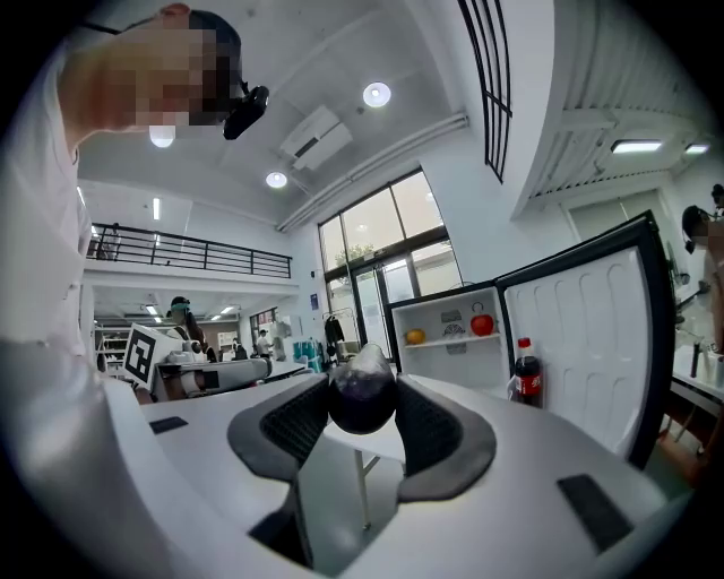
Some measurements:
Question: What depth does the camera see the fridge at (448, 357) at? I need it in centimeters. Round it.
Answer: approximately 68 cm

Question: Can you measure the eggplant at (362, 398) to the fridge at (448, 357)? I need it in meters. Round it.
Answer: approximately 0.75 m

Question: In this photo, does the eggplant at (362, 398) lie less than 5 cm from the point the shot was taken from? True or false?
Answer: false

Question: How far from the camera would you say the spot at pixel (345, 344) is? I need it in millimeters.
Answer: approximately 4415 mm

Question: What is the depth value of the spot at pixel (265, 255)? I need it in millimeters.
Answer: approximately 4435 mm

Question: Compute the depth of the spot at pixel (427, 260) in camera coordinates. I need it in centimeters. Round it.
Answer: approximately 347 cm

